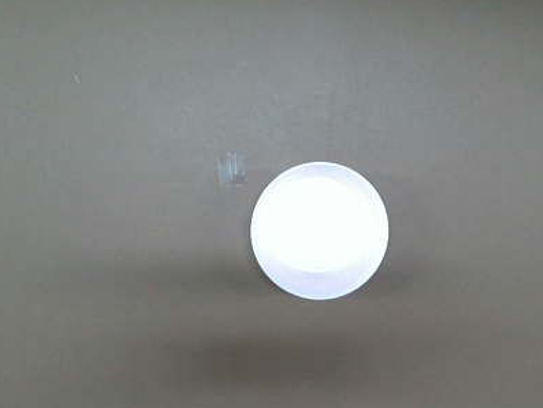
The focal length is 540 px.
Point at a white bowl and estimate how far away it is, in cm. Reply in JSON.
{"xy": [318, 227], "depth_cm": 50.5}
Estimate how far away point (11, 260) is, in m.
0.50
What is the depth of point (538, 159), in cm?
50.1
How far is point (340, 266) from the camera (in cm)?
50.9
